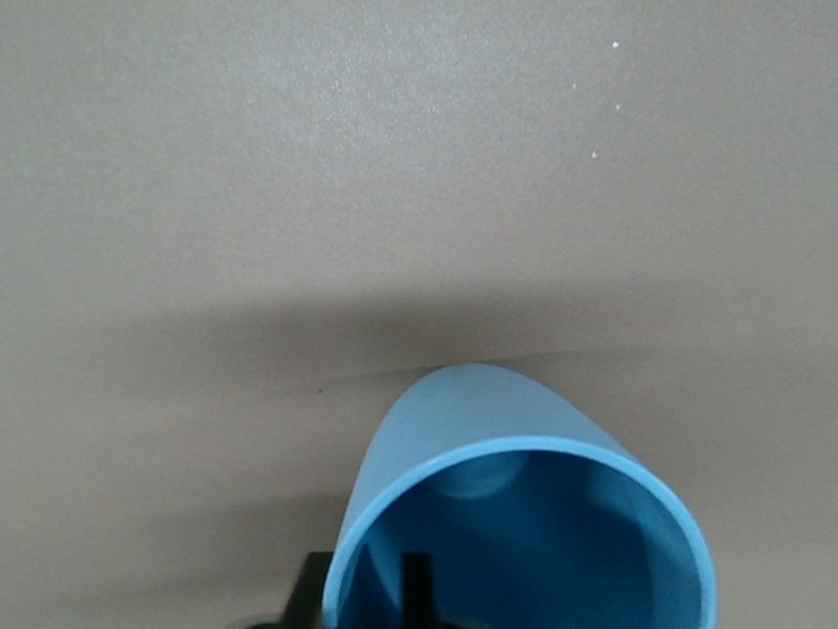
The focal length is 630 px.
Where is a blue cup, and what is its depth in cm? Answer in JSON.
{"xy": [552, 536], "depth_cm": 19.1}
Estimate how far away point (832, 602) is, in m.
0.24
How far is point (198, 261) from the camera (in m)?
0.20
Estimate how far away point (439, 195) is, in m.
0.20
